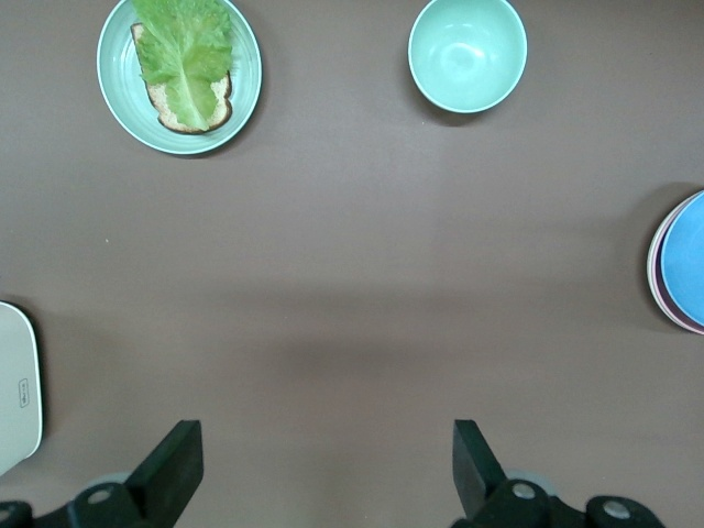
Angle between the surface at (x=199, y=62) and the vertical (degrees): 65
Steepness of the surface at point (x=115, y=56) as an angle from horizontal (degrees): 23
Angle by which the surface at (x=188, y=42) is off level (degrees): 8
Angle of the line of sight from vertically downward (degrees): 8
